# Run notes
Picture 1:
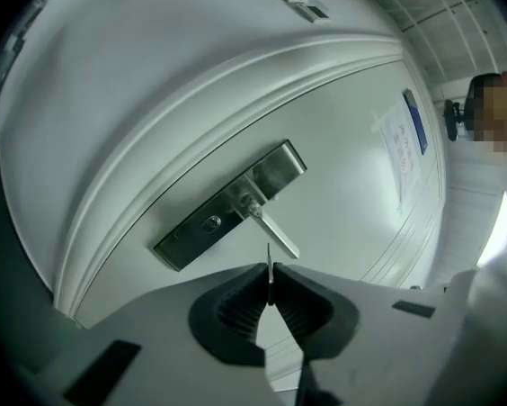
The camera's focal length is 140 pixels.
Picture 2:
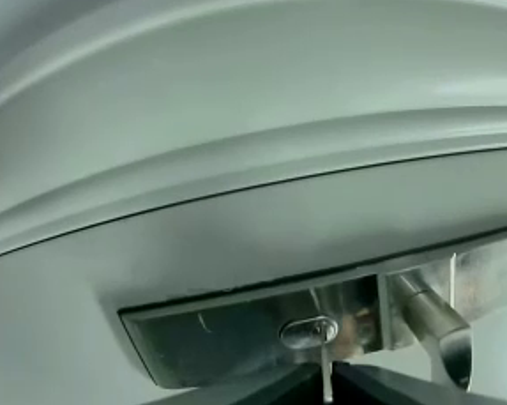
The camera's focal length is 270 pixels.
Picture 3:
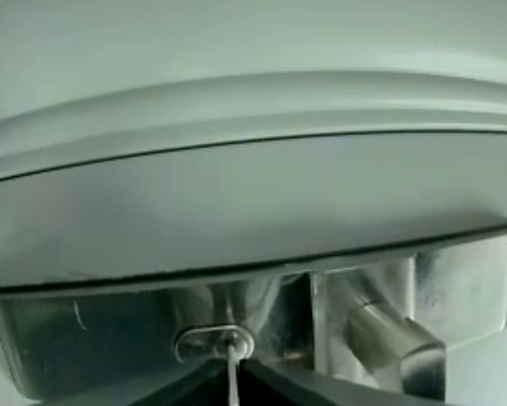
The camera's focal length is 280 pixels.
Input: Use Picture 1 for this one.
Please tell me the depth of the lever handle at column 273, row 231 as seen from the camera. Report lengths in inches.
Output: It's about 7.7 inches away.
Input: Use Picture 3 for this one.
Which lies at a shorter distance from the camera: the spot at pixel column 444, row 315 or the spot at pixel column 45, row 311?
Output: The spot at pixel column 45, row 311 is the nearer one.
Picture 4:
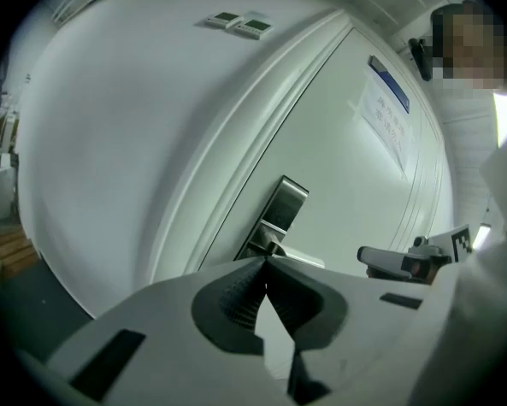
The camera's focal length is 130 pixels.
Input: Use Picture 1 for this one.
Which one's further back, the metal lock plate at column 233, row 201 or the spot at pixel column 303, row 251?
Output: The spot at pixel column 303, row 251, I'd say.
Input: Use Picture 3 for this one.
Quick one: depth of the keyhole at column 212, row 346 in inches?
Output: Somewhere near 4.8 inches.
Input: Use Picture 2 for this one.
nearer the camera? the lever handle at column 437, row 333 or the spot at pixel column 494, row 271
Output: The lever handle at column 437, row 333 is the nearer one.
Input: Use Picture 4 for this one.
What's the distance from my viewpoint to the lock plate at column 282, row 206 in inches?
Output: That's 10.3 inches.
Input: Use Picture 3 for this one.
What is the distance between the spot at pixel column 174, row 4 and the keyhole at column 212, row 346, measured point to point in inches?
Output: The distance is about 6.4 inches.
